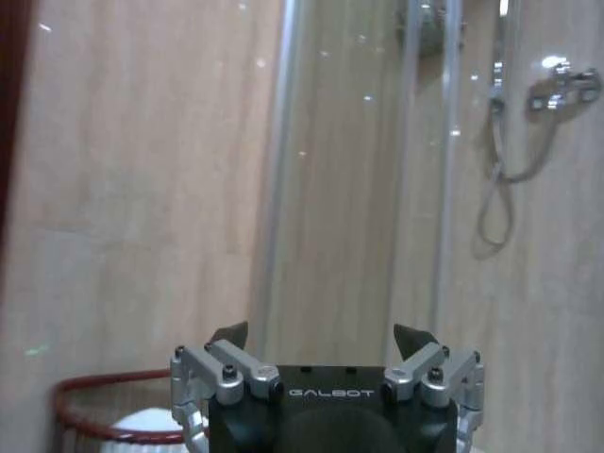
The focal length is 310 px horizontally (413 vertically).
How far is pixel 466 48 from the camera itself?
52.58 inches

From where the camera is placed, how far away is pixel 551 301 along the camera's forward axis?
1.059 m

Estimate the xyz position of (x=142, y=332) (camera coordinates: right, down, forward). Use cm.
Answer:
(-33.7, 15.6, 62.6)

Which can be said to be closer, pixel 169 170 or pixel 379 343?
pixel 169 170

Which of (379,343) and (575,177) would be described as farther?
(379,343)

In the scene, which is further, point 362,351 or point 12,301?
point 362,351

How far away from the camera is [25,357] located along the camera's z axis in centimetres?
49.9

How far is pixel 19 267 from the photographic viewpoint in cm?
48.5

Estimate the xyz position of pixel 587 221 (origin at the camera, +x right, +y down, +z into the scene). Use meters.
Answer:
(0.937, -0.023, 1.029)

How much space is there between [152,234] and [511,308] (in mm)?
1196

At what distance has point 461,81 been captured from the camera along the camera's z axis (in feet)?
4.379

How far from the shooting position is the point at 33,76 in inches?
19.03

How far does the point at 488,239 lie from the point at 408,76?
25.76 inches

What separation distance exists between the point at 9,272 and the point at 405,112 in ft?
4.600

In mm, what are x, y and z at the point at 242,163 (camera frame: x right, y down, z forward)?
(-164, -126, 777)

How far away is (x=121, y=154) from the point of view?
1.900ft

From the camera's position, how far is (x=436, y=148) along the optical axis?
54.01 inches

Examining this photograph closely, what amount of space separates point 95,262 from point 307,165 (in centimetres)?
56.7

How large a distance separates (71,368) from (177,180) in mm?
321

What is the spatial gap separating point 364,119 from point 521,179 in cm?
62.0

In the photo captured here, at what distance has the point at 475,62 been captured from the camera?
1.308 meters

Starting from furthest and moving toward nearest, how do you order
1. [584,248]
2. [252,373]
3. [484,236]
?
[484,236]
[584,248]
[252,373]

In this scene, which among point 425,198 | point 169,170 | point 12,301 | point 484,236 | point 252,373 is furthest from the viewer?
point 425,198
